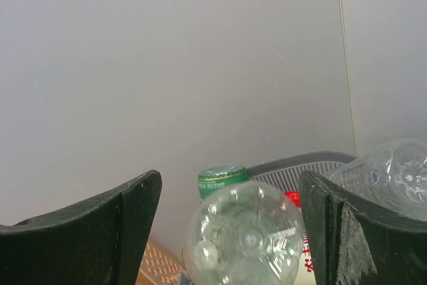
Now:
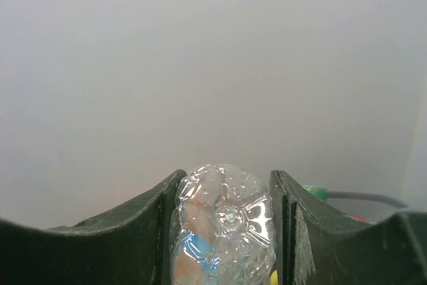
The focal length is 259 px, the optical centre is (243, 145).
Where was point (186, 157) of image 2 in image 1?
[66, 177]
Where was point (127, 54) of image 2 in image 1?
out of view
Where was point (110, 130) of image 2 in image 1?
out of view
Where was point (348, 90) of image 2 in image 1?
[242, 22]
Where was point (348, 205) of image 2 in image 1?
[282, 176]
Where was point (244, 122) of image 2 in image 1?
[121, 108]
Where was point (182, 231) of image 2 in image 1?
moved
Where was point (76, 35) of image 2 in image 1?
out of view
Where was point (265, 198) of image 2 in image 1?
moved
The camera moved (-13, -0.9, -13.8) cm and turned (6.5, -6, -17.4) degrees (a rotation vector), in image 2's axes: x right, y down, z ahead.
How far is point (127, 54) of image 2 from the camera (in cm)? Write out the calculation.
Match in image 1: out of view, so can't triangulate
Depth ≈ 48.1 cm
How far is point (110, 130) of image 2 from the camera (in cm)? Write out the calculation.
Match in image 1: out of view, so can't triangulate
Depth ≈ 54.5 cm
